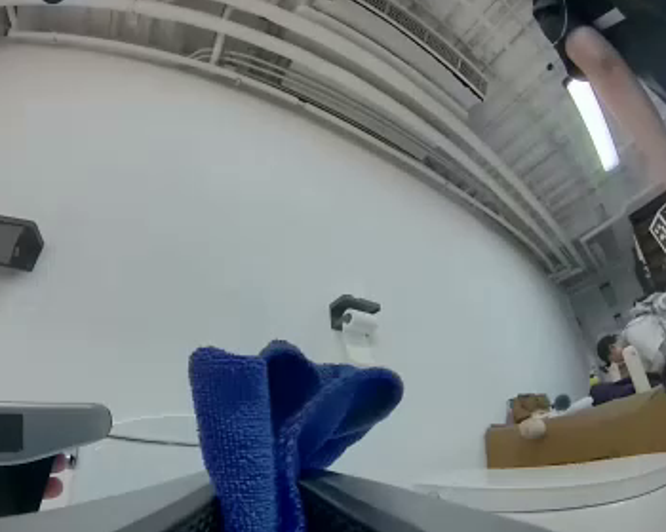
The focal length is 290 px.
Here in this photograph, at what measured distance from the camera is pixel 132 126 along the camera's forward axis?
3.286 feet

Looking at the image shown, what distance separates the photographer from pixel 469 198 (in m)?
2.571

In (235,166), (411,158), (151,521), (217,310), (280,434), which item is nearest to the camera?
(151,521)

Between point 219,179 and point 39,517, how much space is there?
121.2cm

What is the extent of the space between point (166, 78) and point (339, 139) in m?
1.110

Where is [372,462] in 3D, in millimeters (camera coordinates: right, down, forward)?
(153, 630, 813)

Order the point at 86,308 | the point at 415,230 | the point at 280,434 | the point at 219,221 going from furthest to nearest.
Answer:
the point at 415,230 → the point at 219,221 → the point at 86,308 → the point at 280,434

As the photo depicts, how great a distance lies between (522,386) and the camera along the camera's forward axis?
1693 mm

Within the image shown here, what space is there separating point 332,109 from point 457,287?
141.1 centimetres

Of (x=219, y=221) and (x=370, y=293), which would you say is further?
(x=370, y=293)

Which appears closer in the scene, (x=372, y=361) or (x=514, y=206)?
(x=372, y=361)

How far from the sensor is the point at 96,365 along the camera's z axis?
1.707ft

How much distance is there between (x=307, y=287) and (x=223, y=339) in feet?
1.263

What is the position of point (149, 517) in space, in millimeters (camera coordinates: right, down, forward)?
(-43, 61, 44)

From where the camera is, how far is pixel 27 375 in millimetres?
404

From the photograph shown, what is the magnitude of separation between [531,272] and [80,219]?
3875 millimetres

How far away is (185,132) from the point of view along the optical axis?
115.4cm

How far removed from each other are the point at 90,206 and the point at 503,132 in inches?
117.88

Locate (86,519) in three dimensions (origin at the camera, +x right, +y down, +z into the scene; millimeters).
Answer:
(-57, 60, 35)

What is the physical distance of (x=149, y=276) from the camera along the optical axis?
28.62 inches

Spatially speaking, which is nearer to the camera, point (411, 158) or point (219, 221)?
point (219, 221)

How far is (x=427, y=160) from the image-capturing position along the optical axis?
2.395 metres

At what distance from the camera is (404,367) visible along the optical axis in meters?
1.122
